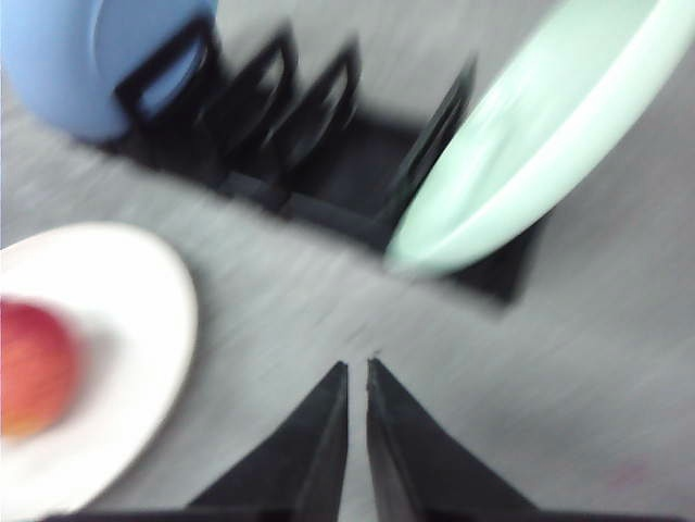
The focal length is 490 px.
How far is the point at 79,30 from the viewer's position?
0.303 metres

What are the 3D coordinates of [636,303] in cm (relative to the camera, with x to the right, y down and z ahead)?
(17.1, 2.7, 30.2)

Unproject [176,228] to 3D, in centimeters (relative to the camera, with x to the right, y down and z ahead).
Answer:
(-13.7, -2.3, 37.4)

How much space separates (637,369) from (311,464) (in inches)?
10.28

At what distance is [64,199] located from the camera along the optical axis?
0.406 meters

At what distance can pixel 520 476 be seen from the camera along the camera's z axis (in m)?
0.250

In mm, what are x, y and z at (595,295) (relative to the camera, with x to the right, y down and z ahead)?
(149, 22, 308)

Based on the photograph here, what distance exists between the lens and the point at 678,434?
0.837ft

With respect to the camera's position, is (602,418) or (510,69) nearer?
(602,418)

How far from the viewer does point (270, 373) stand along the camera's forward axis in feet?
0.971

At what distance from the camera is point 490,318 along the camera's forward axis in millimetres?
305

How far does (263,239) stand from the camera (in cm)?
35.8

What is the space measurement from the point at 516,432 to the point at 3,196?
436mm

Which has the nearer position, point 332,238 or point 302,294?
point 302,294

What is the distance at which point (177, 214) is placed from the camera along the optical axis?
0.382m

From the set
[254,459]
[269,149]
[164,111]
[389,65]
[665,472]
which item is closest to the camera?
[254,459]

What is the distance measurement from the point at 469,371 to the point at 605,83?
172 mm

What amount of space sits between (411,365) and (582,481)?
10.4 cm

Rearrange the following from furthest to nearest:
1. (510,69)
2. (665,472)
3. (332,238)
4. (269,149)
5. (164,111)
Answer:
(164,111) > (332,238) > (269,149) > (510,69) > (665,472)

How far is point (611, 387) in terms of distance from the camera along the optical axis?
27.3 cm

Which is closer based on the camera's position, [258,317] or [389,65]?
[258,317]

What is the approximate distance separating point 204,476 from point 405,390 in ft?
0.664

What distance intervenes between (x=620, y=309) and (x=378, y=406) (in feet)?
0.837
